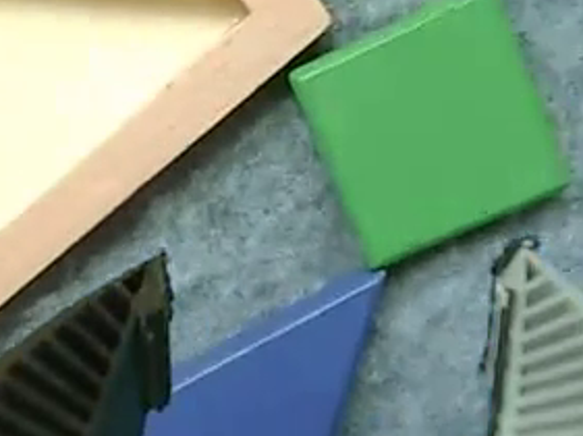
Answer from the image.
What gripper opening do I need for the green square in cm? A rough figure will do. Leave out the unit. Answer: 3
